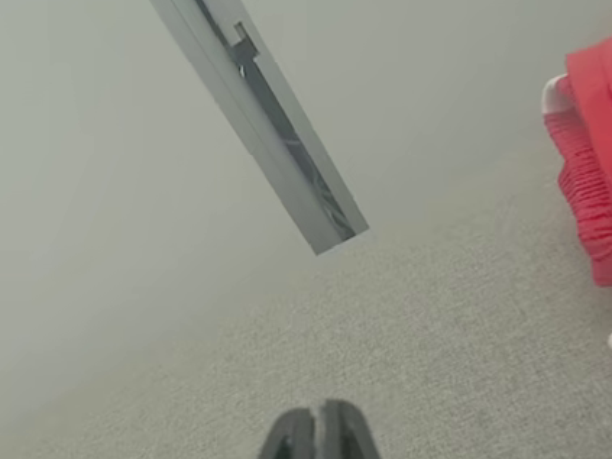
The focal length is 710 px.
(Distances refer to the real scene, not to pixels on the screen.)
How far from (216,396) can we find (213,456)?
52 millimetres

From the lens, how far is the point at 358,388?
323mm

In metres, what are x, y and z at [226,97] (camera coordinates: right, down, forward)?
(-0.082, -0.133, 0.739)

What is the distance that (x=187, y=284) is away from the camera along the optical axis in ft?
2.688

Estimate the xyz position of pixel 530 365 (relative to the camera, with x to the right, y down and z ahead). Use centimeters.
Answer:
(8.7, 5.3, 27.3)

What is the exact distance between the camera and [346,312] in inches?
15.57

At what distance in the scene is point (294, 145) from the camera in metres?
0.759

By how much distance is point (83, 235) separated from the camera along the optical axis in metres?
0.803

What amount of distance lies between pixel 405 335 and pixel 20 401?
0.712m

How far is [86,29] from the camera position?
71.5 centimetres

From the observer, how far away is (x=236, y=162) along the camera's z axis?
76.0cm

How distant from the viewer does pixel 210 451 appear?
35.6cm

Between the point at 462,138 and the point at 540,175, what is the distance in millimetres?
337

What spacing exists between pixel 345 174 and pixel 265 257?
128 mm

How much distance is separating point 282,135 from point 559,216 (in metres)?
0.437

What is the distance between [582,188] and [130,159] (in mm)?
586

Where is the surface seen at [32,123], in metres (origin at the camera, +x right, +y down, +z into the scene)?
(-0.287, -0.110, 0.755)

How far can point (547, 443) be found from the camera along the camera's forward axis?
0.235 meters
